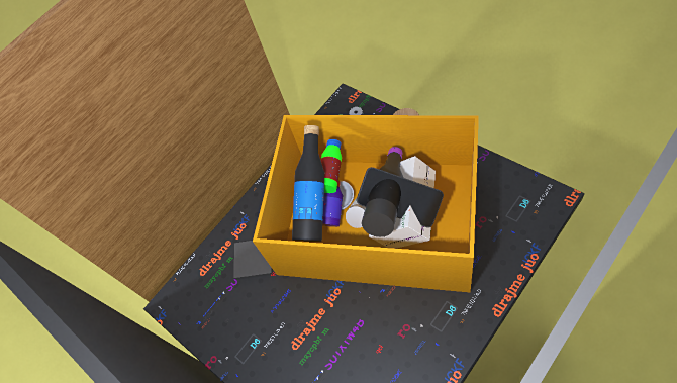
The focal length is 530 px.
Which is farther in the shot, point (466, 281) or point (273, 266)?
point (273, 266)

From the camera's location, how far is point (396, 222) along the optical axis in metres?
1.05

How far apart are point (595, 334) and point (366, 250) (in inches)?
50.86

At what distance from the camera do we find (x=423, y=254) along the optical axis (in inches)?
36.55

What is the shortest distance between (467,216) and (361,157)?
272 mm

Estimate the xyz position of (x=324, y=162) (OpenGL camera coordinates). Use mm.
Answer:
(-29, 61, -1110)

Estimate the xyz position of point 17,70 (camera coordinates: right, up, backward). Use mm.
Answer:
(-624, 236, -1005)

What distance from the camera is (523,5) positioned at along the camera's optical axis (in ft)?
8.85

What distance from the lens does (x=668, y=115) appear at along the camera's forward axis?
224.8 cm

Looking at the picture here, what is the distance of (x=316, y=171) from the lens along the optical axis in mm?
1047

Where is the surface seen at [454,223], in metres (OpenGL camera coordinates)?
(0.241, -0.068, -1.130)

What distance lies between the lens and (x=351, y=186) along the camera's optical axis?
1.19 m

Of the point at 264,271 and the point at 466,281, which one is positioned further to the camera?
the point at 264,271

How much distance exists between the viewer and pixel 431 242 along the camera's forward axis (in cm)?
111.8

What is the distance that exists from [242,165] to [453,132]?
2.715 feet

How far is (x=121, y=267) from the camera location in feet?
4.88

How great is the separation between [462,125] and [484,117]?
139.5cm

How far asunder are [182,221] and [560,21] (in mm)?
2030

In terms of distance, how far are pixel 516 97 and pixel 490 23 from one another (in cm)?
48.0

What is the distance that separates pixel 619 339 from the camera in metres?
1.85
